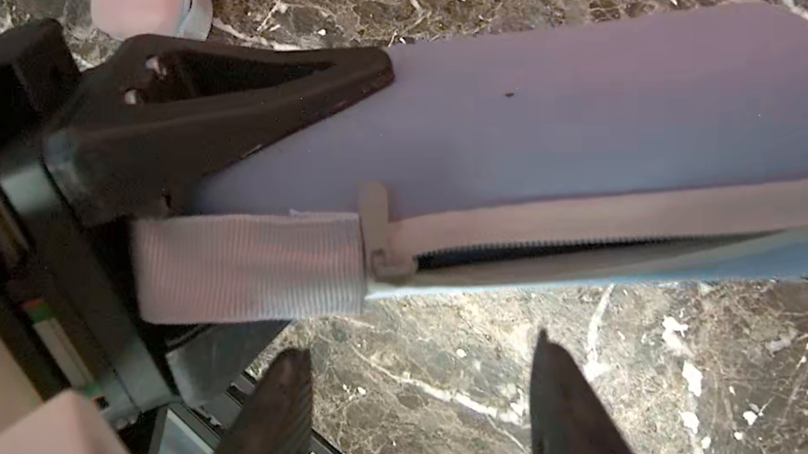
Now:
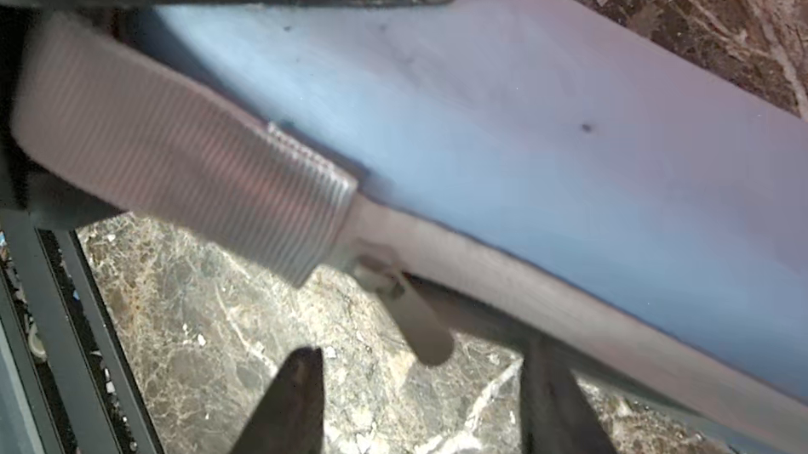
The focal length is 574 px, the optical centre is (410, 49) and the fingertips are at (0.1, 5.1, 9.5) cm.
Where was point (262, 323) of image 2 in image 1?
[400, 356]
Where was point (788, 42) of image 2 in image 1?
out of view
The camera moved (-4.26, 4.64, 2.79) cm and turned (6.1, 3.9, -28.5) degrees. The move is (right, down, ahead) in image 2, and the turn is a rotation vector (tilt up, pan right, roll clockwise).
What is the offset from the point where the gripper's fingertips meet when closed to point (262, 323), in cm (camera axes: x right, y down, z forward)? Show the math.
In image 1: (400, 356)
Lens distortion: small, but non-square pixels can throw off triangulation
Estimated depth ≈ 29.5 cm
Right of the camera ≈ -7.6 cm
Down from the camera ≈ 13.1 cm
From the fingertips = (right, down, depth) - fingertips = (-7.6, 13.1, 29.5) - (0.1, 5.1, 9.5) = (-7.7, 8.0, 20.0) cm
Between the fingers? no
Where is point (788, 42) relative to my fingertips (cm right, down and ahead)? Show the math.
In image 1: out of view, so can't triangulate
Estimated depth ≈ 27.1 cm
Right of the camera = (x - centre x) * depth / focal length = (788 - 410) * 27.1 / 574 = 17.8 cm
Down from the camera = (y - centre y) * depth / focal length = (42 - 49) * 27.1 / 574 = -0.3 cm
From the fingertips = (right, down, depth) - fingertips = (17.8, -0.3, 27.1) - (0.1, 5.1, 9.5) = (17.7, -5.4, 17.6) cm
Between the fingers? no
